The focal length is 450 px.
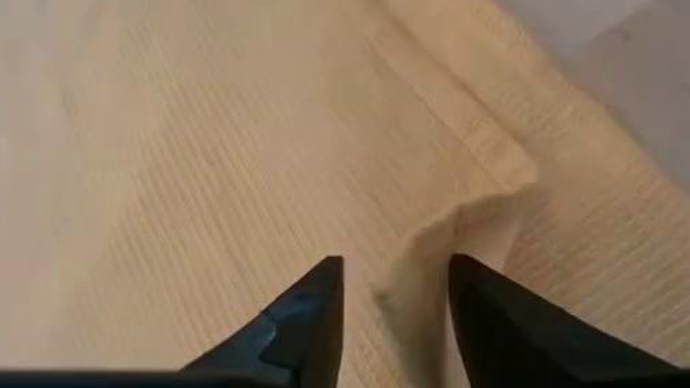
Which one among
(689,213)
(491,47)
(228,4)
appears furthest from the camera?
(228,4)

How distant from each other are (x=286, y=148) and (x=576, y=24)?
0.379 feet

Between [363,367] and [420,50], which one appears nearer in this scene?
[363,367]

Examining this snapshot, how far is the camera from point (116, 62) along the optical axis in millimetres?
248

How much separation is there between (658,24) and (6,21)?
1.250ft

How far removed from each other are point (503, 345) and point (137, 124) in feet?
0.674

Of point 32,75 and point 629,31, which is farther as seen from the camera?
point 32,75

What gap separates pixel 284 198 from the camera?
0.569ft

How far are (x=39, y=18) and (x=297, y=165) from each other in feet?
0.788

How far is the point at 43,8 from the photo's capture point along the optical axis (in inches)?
11.78

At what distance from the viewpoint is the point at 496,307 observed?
0.076 metres

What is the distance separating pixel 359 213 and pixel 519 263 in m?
0.056

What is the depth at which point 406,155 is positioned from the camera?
159mm

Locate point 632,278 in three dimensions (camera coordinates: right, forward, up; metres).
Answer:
(0.080, 0.121, -0.023)

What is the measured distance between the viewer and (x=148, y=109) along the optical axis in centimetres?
22.4

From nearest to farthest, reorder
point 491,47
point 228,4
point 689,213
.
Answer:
point 689,213 < point 491,47 < point 228,4

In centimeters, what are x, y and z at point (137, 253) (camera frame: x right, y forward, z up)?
(-8.9, 19.4, -2.6)

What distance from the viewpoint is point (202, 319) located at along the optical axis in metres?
0.169

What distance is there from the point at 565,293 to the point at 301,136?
0.111 metres

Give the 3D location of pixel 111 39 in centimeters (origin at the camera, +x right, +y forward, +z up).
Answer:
(-13.3, 25.8, 8.8)

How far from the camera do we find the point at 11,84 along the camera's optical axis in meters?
0.282

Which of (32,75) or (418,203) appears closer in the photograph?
(418,203)

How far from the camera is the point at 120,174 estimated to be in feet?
0.706
